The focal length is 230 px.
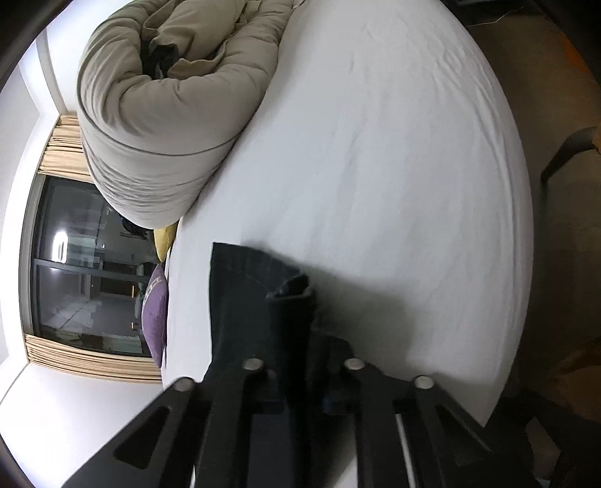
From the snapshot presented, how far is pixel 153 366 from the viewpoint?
2129 millimetres

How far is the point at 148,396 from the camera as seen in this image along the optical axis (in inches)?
71.00

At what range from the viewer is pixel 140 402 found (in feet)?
5.34

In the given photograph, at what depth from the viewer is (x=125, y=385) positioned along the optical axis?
5.800 ft

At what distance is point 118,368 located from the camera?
72.16 inches
